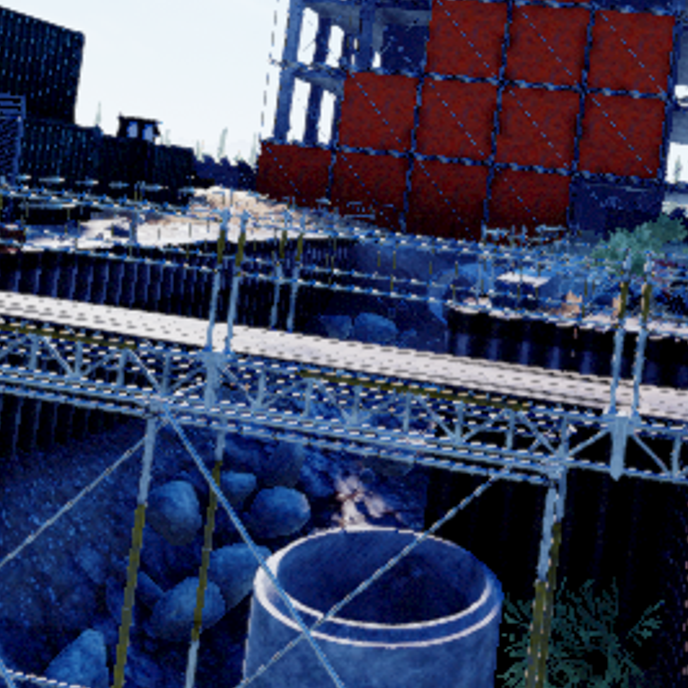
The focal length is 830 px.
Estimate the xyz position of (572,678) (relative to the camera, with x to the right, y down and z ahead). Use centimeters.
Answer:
(354, 485, 1314)

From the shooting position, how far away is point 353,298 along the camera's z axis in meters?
31.2

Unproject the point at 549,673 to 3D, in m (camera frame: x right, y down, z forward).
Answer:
(3.35, 5.00, 13.83)

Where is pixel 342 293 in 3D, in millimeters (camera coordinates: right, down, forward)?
(147, -2043, 31103)

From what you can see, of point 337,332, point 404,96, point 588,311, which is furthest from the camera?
point 404,96

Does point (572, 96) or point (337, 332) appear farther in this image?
point (572, 96)

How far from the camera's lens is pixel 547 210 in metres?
37.7

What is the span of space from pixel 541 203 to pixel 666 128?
22.3 feet

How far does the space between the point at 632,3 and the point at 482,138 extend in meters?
12.3

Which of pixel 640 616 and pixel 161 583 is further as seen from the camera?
pixel 161 583

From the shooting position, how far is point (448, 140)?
3889cm

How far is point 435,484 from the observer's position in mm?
14217

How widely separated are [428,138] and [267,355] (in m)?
32.5

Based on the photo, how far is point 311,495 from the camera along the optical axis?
2147 centimetres

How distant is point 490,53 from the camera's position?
1478 inches

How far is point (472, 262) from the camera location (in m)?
35.5

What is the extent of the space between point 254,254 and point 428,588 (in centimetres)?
1319

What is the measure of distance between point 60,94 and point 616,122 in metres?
24.0

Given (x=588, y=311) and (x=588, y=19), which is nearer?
(x=588, y=311)

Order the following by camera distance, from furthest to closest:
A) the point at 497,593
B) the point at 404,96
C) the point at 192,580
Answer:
the point at 404,96 > the point at 192,580 > the point at 497,593

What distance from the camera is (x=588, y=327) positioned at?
1318 centimetres

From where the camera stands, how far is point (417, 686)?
11099mm

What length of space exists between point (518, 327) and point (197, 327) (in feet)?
18.3
